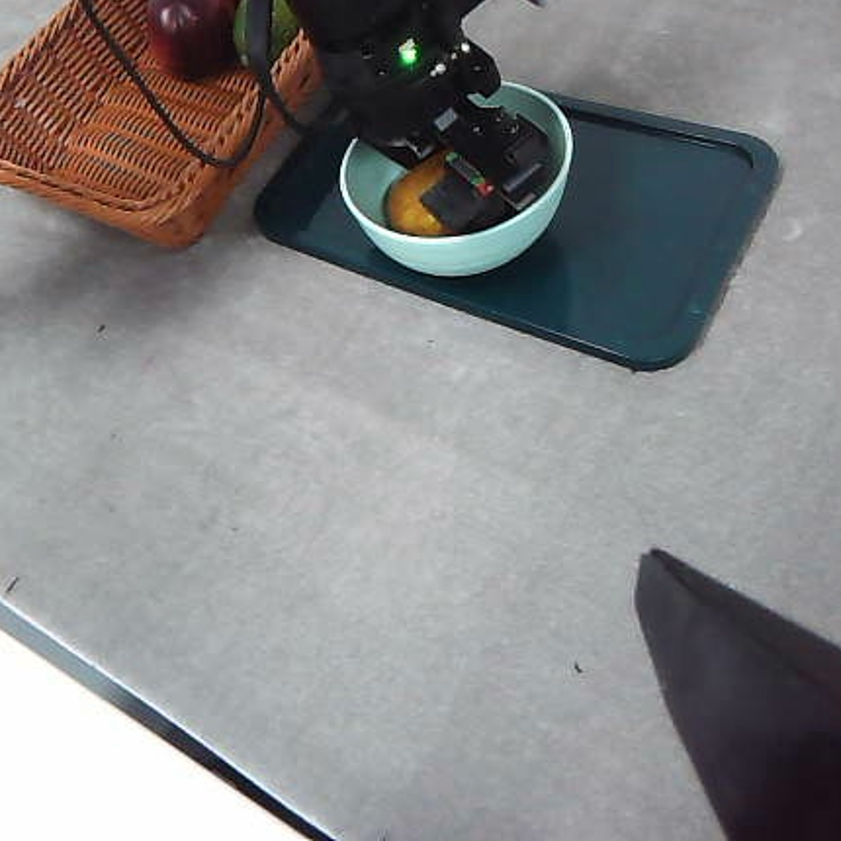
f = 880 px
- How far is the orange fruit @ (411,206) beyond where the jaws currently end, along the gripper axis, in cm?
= 36.9
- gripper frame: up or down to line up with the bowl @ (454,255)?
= down
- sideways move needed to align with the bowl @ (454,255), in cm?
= right by 7.1
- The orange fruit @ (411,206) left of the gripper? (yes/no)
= No
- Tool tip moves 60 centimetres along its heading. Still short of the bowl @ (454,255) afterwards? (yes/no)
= No
